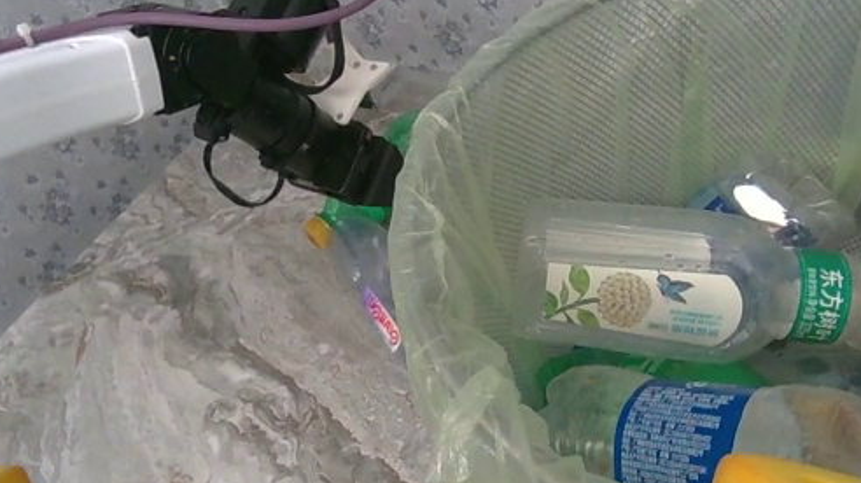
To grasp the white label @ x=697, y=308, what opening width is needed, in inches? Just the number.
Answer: 1.1
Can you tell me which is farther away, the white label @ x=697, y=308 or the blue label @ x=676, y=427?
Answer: white label
